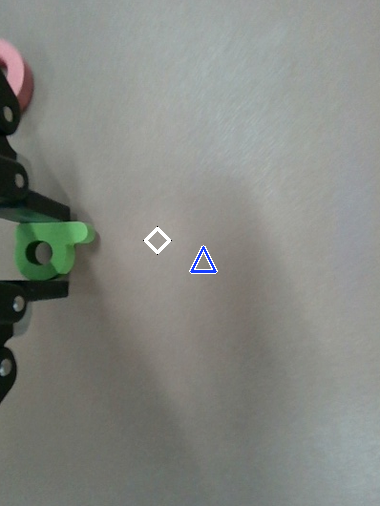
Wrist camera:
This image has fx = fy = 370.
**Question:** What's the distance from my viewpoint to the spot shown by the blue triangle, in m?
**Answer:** around 0.152 metres

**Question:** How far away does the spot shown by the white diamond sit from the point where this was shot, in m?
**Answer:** around 0.155 metres

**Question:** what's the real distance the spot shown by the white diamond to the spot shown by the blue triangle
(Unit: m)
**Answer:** around 0.021 metres

